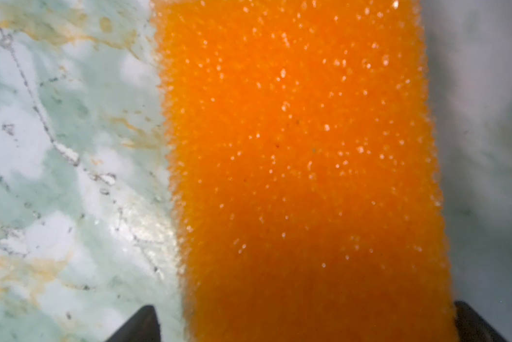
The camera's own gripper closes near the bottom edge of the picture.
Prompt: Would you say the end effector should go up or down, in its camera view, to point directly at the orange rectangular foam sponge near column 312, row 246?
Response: I'd say up.

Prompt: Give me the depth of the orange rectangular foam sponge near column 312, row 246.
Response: Looks like 8.2 cm.

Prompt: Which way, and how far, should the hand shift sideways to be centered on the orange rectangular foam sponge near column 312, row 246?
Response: It comes to 0.5 cm right.

